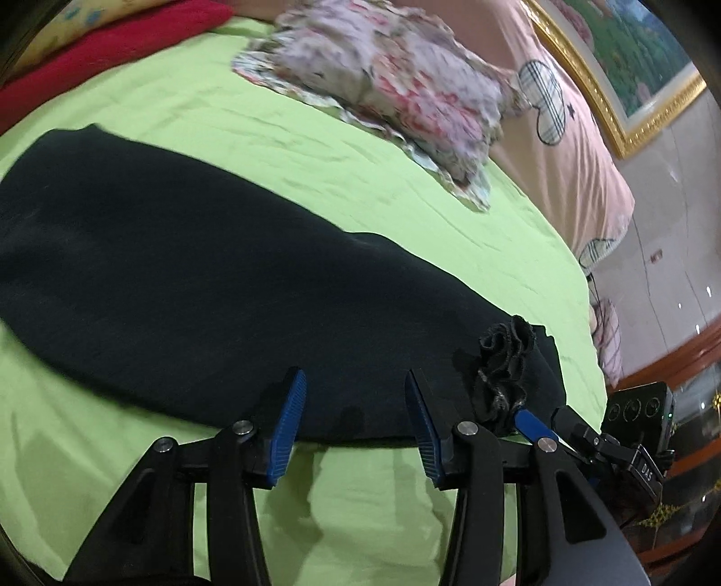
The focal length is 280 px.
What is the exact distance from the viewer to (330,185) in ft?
0.84

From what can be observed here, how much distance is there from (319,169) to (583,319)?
30.64 inches

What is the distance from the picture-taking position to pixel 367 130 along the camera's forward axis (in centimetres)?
34.8

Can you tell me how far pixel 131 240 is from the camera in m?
0.11

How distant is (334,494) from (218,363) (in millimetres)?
100

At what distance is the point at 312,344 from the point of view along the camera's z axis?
15.0 centimetres

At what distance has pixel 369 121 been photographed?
353 millimetres

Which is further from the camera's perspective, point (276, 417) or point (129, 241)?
point (129, 241)

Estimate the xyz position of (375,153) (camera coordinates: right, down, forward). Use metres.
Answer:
(0.026, -0.193, 0.330)

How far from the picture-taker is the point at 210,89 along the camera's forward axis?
0.22 m

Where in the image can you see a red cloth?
(113, 50)

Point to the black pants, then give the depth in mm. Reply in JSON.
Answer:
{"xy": [189, 271], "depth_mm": 127}

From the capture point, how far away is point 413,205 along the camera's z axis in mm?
324

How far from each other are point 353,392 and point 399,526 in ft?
0.35

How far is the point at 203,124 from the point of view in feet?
0.65

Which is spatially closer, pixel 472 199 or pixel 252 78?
pixel 252 78

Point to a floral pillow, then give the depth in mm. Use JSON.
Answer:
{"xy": [388, 86], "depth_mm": 312}

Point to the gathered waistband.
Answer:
[500,374]

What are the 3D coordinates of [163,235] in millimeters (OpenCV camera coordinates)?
(-106, -35, 123)

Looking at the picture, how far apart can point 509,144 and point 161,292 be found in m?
0.67

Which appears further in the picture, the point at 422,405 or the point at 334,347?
the point at 334,347
